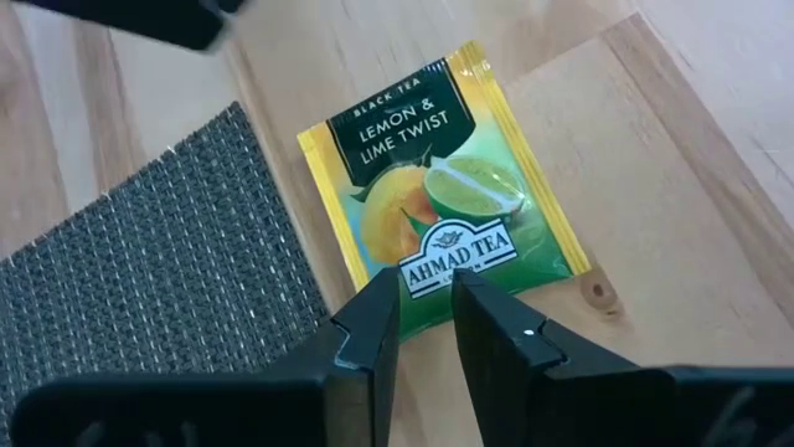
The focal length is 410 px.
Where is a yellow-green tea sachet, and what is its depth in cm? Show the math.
Location: (442, 205)
Endpoints: (342, 249), (533, 153)
Apparent span = sqrt((533 - 342)^2 + (249 - 153)^2) = 214 px
Actual span: about 6.5 cm
Depth = focal length * actual span / apparent span = 410 * 6.5 / 214 = 12.5 cm
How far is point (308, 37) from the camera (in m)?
0.148
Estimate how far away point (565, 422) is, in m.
0.053
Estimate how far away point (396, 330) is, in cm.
8.9
